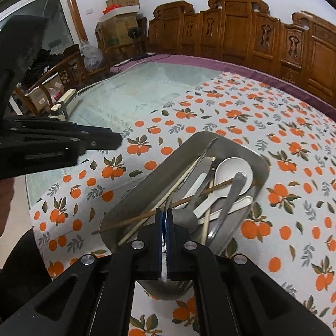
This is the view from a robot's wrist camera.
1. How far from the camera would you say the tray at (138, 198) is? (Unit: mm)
200 mm or so.
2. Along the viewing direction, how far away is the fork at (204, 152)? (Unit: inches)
Looks like 10.2 in.
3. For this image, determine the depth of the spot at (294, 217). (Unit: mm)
Somewhere near 176 mm.
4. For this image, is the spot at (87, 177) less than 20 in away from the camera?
yes
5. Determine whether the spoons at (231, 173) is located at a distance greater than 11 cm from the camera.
yes
